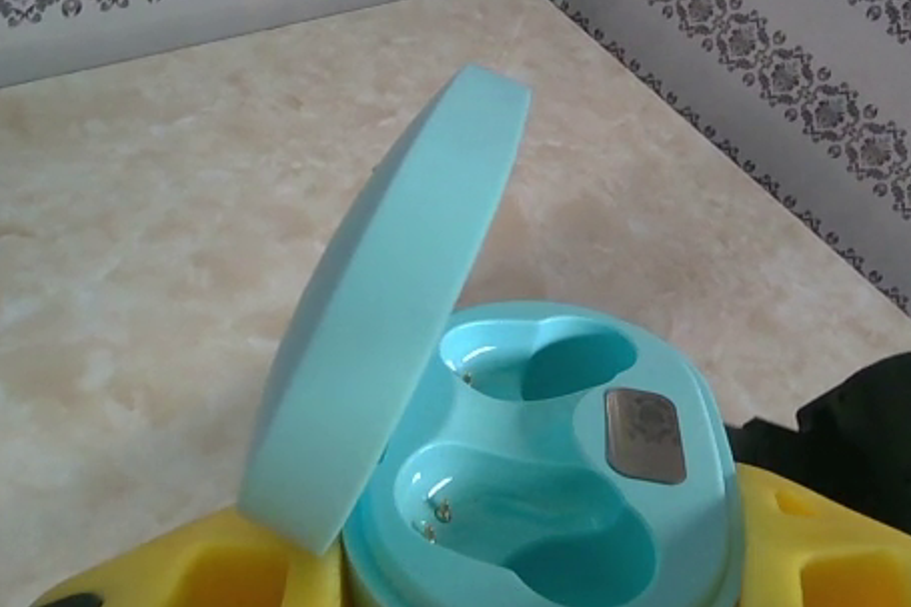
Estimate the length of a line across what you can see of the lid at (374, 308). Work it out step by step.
True size ≈ 4.8 cm
Edges: (266, 526), (493, 73)
Size in the image = √((493 − 266)² + (526 − 73)²) = 507 px
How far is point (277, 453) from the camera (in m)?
0.066
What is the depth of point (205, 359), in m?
0.450
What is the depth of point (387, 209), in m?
0.068
